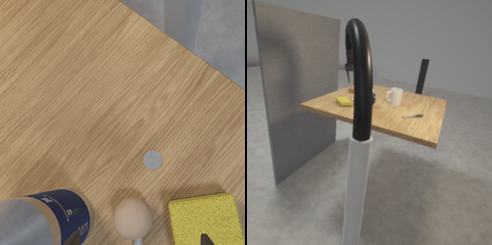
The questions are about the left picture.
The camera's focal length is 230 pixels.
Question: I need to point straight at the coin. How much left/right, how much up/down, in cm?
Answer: Right by 1.3 centimeters / up by 1.6 centimeters.

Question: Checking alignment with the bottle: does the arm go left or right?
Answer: Left.

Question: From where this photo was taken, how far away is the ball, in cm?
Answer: 21.6 centimeters.

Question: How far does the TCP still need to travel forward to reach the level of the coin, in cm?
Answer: 14.3 centimeters.

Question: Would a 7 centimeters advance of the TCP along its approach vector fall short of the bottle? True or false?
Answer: False.

